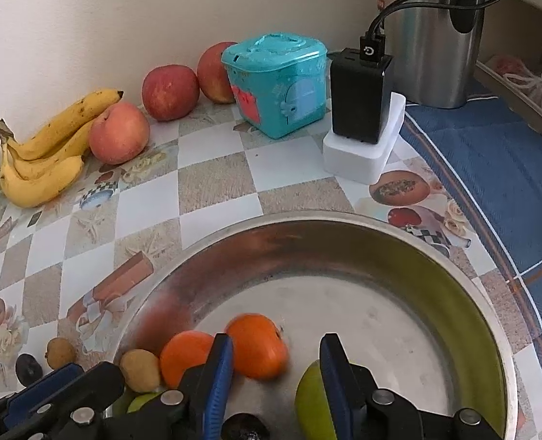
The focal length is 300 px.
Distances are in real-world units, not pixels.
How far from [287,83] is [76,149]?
10.59 inches

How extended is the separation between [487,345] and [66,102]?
0.545 metres

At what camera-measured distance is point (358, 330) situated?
162mm

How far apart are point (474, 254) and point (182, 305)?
20.5 centimetres

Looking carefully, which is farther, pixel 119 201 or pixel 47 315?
pixel 119 201

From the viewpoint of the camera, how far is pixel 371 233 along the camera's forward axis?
0.552 ft

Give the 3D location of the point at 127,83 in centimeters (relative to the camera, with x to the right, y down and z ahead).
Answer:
(-20.6, -20.7, 36.5)

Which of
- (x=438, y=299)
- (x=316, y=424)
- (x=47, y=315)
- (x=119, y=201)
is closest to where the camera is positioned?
(x=316, y=424)

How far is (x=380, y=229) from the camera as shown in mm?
166

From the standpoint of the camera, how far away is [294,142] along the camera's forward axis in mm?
275

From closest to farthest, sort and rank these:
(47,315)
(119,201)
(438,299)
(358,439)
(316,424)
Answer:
(358,439) < (316,424) < (438,299) < (47,315) < (119,201)

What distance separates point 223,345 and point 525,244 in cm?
23.7

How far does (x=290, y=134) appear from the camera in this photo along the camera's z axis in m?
0.284

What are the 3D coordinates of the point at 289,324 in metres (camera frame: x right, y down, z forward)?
(0.011, 0.063, 0.172)

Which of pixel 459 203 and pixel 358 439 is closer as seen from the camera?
pixel 358 439

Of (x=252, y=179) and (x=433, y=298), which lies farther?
(x=252, y=179)

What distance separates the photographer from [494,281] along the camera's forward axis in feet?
0.532

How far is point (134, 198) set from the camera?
26.4cm

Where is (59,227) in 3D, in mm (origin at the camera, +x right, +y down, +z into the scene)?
(-230, -2, 265)

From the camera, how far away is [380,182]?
23.3cm

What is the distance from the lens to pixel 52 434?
5.6 cm

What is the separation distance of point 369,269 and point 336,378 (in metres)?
0.104

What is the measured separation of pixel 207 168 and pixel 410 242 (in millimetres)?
188
